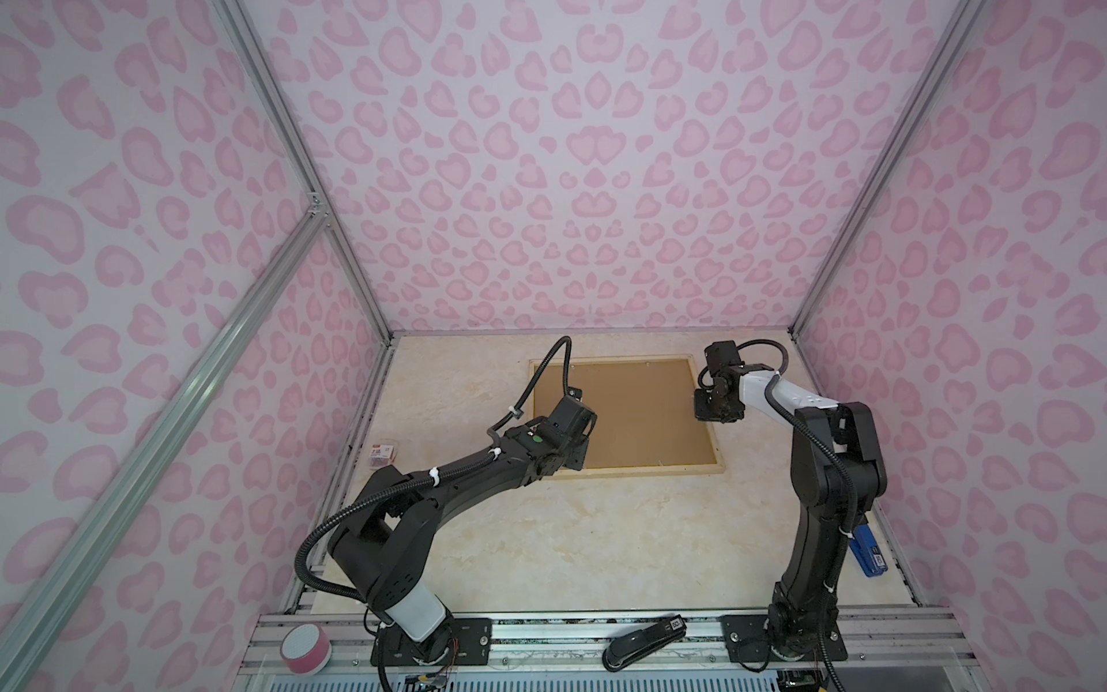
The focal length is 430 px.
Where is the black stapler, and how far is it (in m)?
(629, 646), 0.692 m
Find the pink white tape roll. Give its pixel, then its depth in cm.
(306, 648), 69.2 cm
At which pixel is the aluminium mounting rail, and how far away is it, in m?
(908, 644), 0.747 m
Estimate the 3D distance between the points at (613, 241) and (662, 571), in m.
0.739
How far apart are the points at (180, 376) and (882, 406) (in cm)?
130.7
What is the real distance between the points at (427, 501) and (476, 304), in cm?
79.8
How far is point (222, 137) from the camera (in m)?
0.699
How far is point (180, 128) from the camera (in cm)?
62.9
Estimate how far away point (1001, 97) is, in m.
0.681
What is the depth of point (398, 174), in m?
0.921
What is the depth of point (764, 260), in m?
1.098
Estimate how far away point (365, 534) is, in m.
0.472
